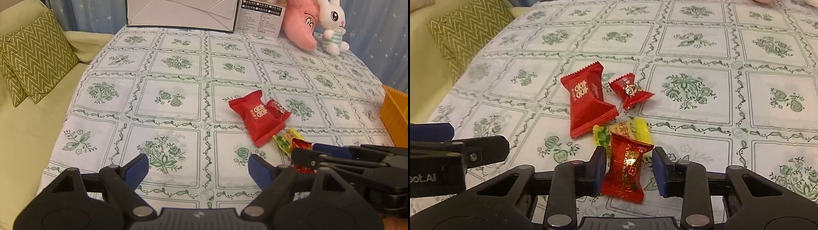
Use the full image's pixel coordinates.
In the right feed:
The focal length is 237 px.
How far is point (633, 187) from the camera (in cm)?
15.5
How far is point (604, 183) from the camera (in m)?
0.158
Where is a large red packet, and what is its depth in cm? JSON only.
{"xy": [588, 104], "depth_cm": 20.0}
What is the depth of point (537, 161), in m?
0.190
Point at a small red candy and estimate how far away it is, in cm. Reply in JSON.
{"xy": [630, 91], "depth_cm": 21.1}
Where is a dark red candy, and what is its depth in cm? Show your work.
Location: (627, 169)
Endpoints: (621, 199), (632, 139)
Size in the image = √((632 - 621)² + (199 - 139)²) = 61 px
Physical size ≈ 4.3 cm
Distance = focal length · physical size / size in the image = 237 · 4.3 / 61 = 16.7 cm
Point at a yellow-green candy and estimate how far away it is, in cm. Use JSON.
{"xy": [626, 130], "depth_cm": 18.3}
